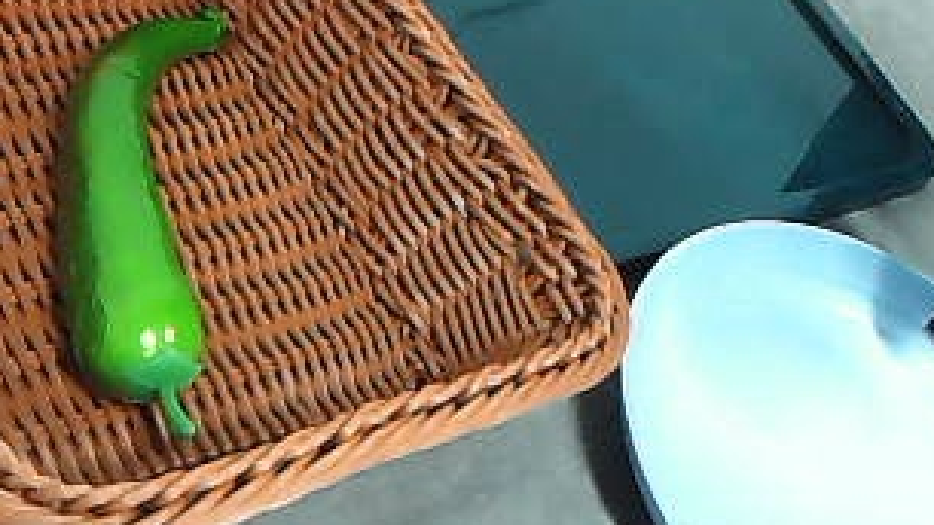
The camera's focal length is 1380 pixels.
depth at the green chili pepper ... 0.35 meters.
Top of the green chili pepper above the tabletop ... 0.04 meters.
